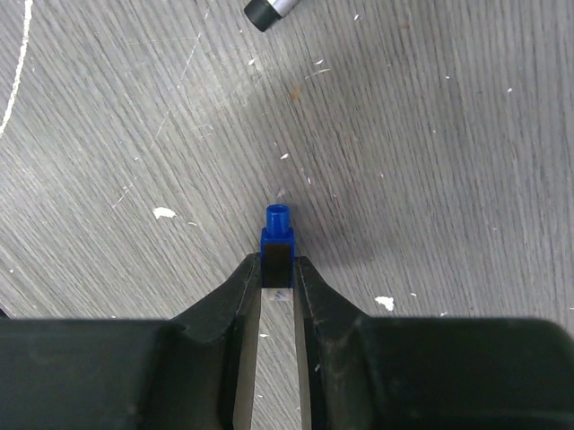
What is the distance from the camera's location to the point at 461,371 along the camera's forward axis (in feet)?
0.102

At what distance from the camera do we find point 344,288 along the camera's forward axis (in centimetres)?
16.0

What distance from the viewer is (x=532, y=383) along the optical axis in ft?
0.100

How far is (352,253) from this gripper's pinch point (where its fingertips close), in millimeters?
32

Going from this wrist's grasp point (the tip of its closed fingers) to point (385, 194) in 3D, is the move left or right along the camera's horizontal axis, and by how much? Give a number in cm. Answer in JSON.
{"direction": "right", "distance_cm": 4.2}

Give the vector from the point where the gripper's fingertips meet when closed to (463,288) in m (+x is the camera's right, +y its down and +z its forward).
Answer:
(0.082, 0.013, 0.005)

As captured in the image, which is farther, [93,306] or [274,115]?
[93,306]

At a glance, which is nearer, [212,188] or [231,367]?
[231,367]

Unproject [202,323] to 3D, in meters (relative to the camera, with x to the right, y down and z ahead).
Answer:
(-0.017, 0.022, 0.075)

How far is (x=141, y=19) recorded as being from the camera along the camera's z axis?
0.372 ft

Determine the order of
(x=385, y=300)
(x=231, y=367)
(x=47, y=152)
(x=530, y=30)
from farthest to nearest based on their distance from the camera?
1. (x=385, y=300)
2. (x=47, y=152)
3. (x=530, y=30)
4. (x=231, y=367)

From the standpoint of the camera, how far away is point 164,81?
0.401ft

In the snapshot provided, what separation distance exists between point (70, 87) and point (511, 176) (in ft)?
0.538

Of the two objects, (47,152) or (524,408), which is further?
(47,152)

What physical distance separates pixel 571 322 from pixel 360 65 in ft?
0.495

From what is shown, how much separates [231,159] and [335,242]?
2.15 inches

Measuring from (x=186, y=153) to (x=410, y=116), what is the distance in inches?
3.25

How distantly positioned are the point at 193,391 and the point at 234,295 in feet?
0.158

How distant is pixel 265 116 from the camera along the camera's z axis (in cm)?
12.5

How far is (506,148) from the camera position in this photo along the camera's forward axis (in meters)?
0.124

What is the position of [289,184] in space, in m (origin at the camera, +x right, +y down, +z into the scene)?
(0.003, -0.013, 0.137)

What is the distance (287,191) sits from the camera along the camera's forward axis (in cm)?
13.9

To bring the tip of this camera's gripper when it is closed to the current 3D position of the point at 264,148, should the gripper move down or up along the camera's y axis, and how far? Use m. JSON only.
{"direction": "up", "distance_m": 0.044}

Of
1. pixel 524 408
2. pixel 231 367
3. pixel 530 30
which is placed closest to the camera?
pixel 524 408

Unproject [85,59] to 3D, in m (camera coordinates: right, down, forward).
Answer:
(-0.068, -0.055, 0.121)

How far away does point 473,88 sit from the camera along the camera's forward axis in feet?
0.379
